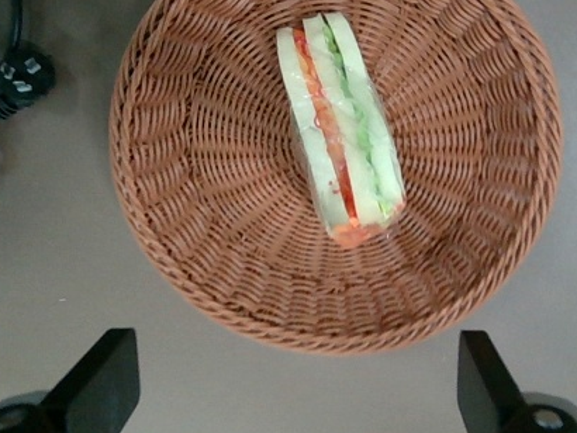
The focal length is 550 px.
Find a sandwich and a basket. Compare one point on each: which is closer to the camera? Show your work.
Sandwich: at (339, 130), depth ≈ 30.5 cm
Basket: at (186, 141), depth ≈ 39.7 cm
Depths: 30.5 < 39.7
Closer: sandwich
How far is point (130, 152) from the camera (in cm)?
36.0
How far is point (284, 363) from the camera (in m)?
0.461
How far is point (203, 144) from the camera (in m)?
0.397
